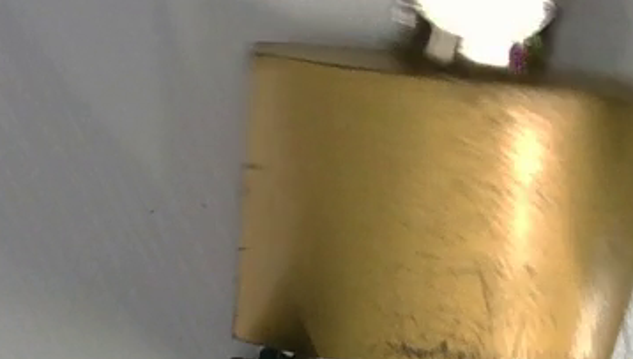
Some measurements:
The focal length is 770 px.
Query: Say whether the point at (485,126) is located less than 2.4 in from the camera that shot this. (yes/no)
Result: No
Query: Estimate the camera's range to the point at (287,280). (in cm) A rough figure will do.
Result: That's 13 cm.
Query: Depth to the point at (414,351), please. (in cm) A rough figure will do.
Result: The camera is 12 cm from the point at (414,351).
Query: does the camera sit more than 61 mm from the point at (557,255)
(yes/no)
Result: Yes
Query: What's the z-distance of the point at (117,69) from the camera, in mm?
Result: Estimated at 124 mm.
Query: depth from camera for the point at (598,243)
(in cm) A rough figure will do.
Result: I'd estimate 12 cm.
